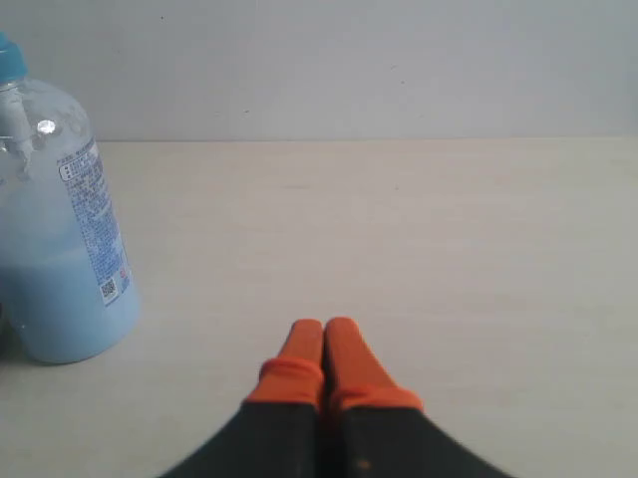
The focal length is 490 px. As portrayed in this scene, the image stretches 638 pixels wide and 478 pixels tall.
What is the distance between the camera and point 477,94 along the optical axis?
2.143 feet

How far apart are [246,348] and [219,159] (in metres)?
0.337

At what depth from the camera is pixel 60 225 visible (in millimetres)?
307

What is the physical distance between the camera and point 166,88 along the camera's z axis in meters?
0.660

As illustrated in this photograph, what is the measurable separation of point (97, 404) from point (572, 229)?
0.449m

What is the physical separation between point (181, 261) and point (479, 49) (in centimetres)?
44.6

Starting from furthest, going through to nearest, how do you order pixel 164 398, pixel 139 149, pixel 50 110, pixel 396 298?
1. pixel 139 149
2. pixel 396 298
3. pixel 164 398
4. pixel 50 110

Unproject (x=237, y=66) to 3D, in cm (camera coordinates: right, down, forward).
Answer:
(-10.4, -20.1, 64.2)

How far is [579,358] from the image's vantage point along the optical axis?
358mm

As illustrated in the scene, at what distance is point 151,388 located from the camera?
13.43 inches

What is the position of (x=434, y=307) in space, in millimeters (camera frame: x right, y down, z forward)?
(96, 72, 406)

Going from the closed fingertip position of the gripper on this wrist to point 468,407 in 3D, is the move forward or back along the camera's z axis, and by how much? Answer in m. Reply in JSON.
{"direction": "forward", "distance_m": 0.205}

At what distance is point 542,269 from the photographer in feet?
1.454

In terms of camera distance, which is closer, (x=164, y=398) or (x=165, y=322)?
(x=164, y=398)

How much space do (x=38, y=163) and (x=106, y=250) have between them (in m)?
0.079

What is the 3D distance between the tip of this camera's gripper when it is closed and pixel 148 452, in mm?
236

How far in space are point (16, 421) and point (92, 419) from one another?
1.93 inches

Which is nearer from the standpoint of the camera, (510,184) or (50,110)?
(50,110)

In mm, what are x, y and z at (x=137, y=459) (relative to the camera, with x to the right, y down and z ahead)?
(-108, 144, 298)

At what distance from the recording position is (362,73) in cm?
64.2

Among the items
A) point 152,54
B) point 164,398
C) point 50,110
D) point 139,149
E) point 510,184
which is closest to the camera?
point 50,110

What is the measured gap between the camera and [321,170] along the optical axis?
615 mm

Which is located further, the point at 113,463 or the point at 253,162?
the point at 253,162

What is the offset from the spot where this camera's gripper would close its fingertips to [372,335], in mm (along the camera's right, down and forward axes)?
(41, 55, 260)

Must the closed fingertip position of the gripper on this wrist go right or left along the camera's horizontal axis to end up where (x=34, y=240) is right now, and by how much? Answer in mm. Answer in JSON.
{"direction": "left", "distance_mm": 174}

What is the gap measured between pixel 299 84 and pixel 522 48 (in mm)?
284

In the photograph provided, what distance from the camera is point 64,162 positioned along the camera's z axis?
0.296m
